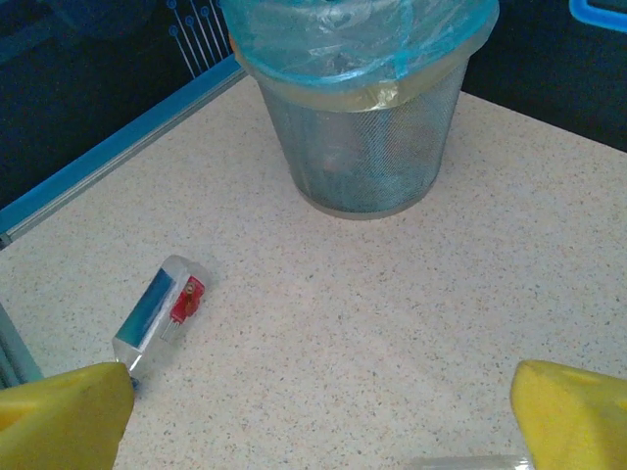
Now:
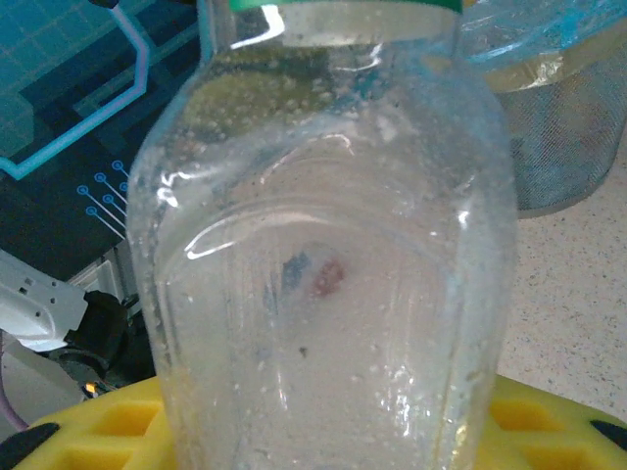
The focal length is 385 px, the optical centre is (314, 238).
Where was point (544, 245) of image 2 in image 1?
[389, 243]
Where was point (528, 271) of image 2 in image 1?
[378, 268]
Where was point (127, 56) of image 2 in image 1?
out of view
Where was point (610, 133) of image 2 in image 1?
[436, 147]
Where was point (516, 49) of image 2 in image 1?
[360, 76]
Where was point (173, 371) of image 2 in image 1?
moved
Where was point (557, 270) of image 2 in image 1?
[401, 266]
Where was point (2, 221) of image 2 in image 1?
out of view
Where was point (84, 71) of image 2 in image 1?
out of view
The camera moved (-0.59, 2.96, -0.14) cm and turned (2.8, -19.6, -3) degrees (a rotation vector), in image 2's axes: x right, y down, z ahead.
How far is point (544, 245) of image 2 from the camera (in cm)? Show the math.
Same point in image 1: (389, 243)
Lens distortion: small
Without the rotation = (389, 243) rotated by (-2.8, 19.6, 3) degrees = (541, 272)
Parallax in y = 272 - 245 = 27 px
Pixels from centre = 272 - 238 = 34 px
Depth = (focal length · move down - pixels from centre · move ahead) / parallax = (385 · 2.96 - 34 · (-0.14)) / 27 = (1139.6 - (-4.76)) / 27 = 1144.36 / 27 = 42.4 cm
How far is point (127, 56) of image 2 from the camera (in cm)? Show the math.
Same point in image 1: out of view, so can't triangulate
Depth by eye ≈ 59.3 cm
